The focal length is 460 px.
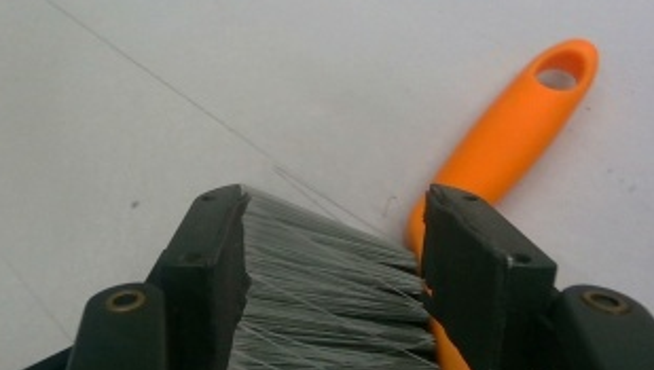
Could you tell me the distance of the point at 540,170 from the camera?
0.174 m

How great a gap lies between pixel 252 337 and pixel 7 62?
0.178 meters

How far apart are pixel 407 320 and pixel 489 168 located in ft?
0.201

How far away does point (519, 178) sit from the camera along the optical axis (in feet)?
0.556

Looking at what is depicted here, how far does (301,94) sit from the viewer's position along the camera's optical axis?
0.194m

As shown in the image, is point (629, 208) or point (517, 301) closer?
point (517, 301)

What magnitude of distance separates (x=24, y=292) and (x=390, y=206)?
129 mm

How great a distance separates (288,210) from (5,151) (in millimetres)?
121

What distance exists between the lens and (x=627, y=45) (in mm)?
208

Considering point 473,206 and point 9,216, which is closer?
point 473,206

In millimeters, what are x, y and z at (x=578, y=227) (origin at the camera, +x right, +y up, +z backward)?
(85, -14, -161)

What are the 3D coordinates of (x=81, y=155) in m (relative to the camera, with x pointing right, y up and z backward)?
(-0.098, 0.012, -0.177)

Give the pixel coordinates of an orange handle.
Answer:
(523, 111)

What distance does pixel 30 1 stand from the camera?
23.1cm

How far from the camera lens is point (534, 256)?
0.073 metres

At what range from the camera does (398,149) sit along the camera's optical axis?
17.9 centimetres

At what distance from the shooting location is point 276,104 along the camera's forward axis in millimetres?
191

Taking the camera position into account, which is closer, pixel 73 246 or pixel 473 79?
pixel 73 246
